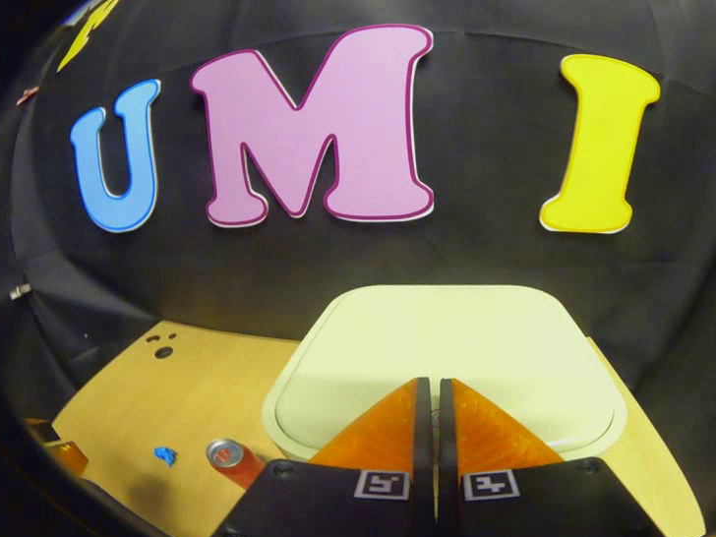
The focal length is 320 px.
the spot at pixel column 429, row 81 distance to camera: 31.5 centimeters
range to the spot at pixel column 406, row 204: 41.4 centimeters
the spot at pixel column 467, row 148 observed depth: 35.4 centimeters
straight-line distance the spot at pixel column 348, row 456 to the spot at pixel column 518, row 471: 5.3 centimeters
